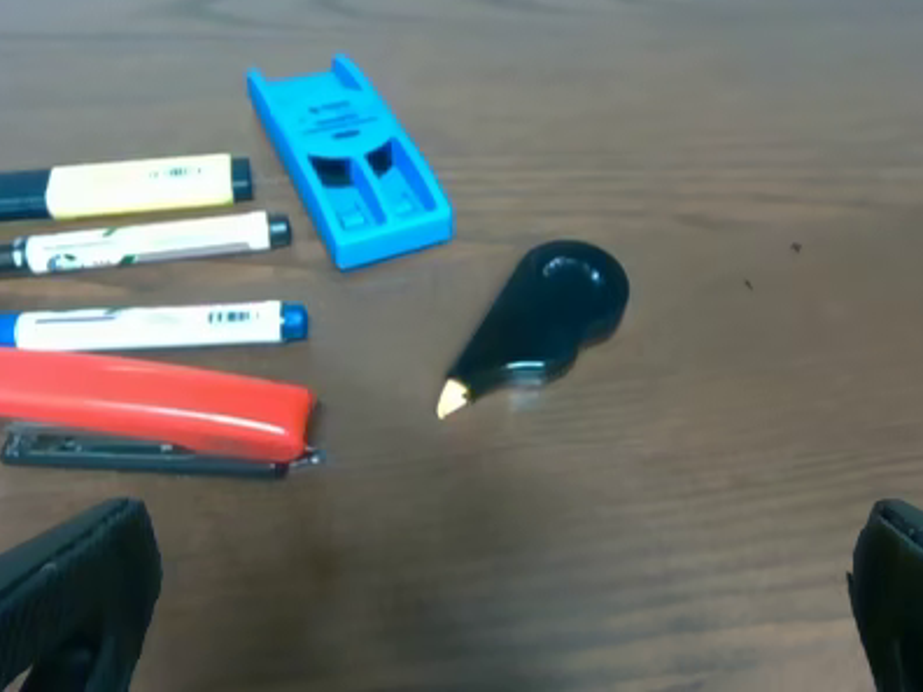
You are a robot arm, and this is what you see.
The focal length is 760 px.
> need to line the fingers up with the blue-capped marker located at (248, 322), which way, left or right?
left
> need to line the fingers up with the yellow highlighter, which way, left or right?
left
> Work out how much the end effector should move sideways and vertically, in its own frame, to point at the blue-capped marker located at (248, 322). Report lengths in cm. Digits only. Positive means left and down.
+9.3, +6.6
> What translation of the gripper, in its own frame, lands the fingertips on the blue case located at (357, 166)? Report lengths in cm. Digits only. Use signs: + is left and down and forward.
+6.3, +3.2, +24.8
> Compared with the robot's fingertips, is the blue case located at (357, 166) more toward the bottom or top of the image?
top
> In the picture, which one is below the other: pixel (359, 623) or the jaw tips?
pixel (359, 623)
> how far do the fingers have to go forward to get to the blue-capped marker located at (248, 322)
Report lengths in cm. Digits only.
17.1
